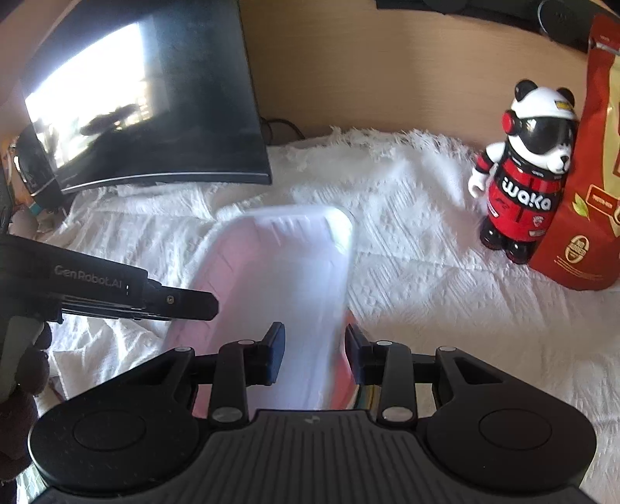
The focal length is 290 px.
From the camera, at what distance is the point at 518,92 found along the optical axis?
8.04 inches

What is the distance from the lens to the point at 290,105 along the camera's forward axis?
1.402 ft

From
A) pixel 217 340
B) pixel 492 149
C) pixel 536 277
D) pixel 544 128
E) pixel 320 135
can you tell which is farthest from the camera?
pixel 320 135

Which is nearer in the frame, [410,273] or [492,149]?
[492,149]

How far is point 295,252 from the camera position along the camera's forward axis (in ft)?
0.605

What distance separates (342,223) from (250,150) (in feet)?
0.803

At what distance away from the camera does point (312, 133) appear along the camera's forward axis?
0.453 m

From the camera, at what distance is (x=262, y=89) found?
41.6 cm

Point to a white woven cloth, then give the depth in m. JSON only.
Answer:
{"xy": [426, 279], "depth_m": 0.348}

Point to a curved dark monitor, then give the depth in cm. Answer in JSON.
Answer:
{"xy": [155, 101], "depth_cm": 34.3}

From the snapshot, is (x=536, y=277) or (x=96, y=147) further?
(x=96, y=147)

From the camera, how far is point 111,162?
0.471 metres

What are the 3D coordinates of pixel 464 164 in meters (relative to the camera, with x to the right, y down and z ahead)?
(0.220, -0.137, 0.364)

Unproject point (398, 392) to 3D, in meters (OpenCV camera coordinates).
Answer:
(0.021, 0.033, 0.063)

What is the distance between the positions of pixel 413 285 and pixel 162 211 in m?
0.407

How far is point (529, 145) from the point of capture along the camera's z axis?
0.719ft

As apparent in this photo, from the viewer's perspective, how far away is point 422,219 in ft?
1.252

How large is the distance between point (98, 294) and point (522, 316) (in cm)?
40.8

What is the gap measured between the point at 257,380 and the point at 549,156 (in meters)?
0.320

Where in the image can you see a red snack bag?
(589, 186)
